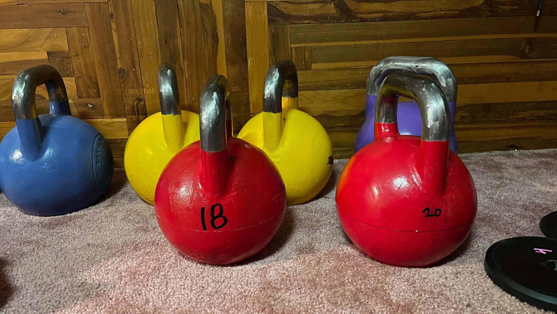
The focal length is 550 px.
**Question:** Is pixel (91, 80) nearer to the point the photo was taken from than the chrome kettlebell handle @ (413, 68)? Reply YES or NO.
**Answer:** NO

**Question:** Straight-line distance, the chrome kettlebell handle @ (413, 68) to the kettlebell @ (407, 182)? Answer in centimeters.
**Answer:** 30.3 cm

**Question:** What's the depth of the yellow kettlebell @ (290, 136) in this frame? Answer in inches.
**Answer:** 42.2 in

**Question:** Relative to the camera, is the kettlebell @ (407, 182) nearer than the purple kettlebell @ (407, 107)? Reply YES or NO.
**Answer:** YES

